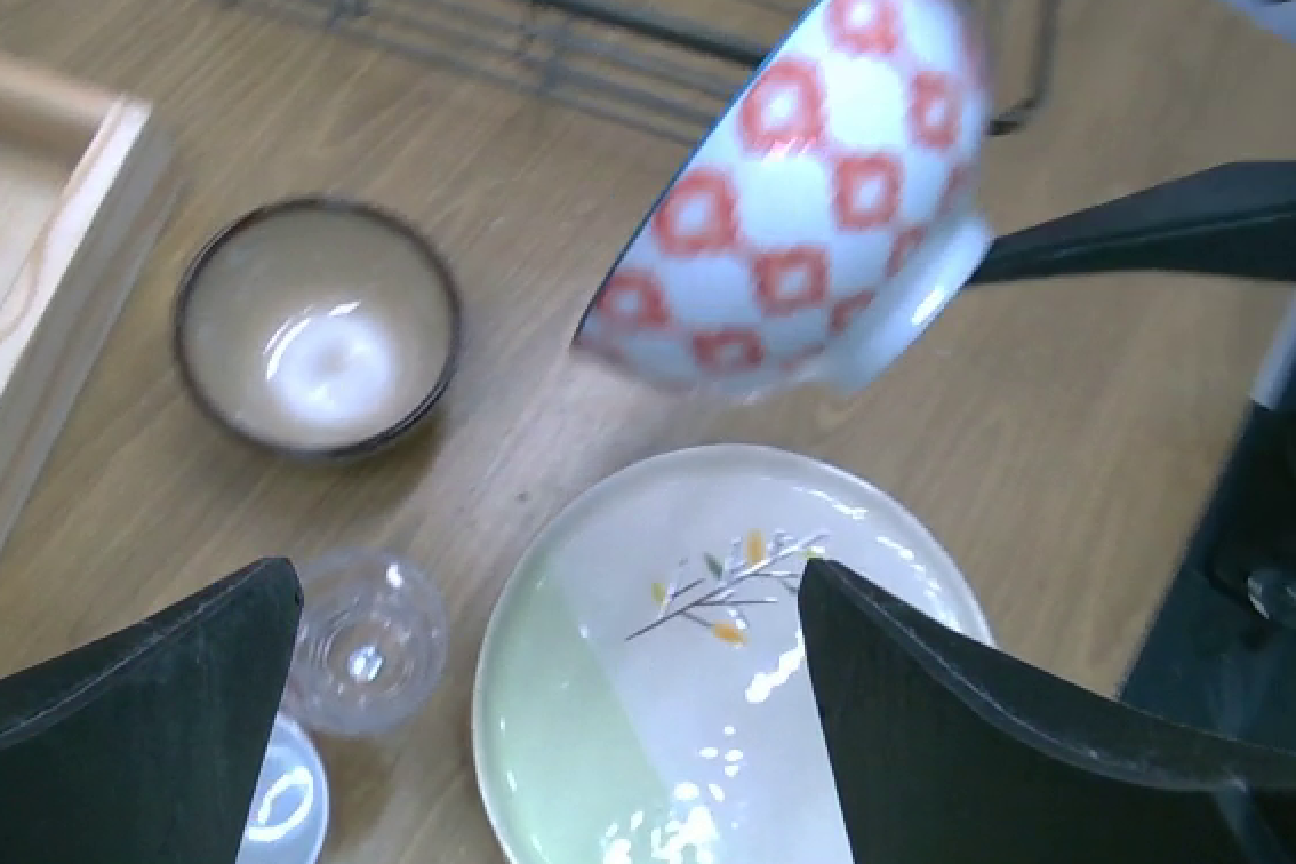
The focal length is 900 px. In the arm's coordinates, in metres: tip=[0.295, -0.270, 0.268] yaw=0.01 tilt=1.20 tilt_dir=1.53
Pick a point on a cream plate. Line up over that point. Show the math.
Cream plate: at (657, 776)
Where the gripper would land: (499, 685)
Gap right in the image ≈ 0.061 m
Gap up in the image ≈ -0.033 m
Image right, in the arm's axes = (cos(yaw), sin(yaw)) = (cos(0.01), sin(0.01)) = (1.000, 0.010)
Image up, in the arm's axes = (-sin(yaw), cos(yaw)) = (-0.010, 1.000)
Move = gap right × image right + gap up × image up = 0.061 × (1.000, 0.010) + (-0.033) × (-0.010, 1.000) = (0.061, -0.032) m
New position = tip + move = (0.295, -0.270) + (0.061, -0.032) = (0.356, -0.302) m
Length of the move = √(0.061² + (-0.032)²) = 0.069 m
Lined up before moving (within 0.02 m)? 0.069 ≥ 0.02, so no
